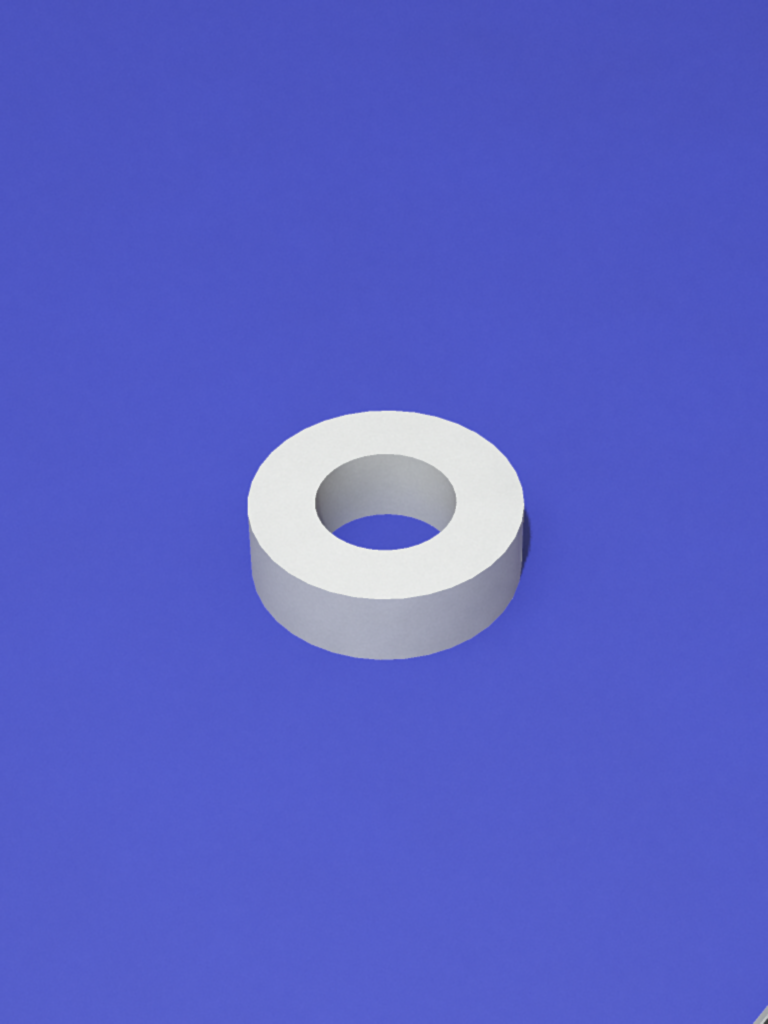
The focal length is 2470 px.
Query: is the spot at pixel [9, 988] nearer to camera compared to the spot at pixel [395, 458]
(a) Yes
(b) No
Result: (a)
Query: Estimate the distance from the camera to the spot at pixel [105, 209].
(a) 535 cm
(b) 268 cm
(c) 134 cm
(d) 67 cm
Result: (d)
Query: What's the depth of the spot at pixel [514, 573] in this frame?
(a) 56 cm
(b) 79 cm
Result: (a)
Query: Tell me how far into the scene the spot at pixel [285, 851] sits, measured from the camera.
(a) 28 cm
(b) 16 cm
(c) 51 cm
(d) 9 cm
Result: (c)
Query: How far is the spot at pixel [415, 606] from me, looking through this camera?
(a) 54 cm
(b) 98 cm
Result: (a)
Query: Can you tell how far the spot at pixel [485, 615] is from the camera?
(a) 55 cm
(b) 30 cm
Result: (a)
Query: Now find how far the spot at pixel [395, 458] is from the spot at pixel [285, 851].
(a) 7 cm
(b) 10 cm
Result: (b)
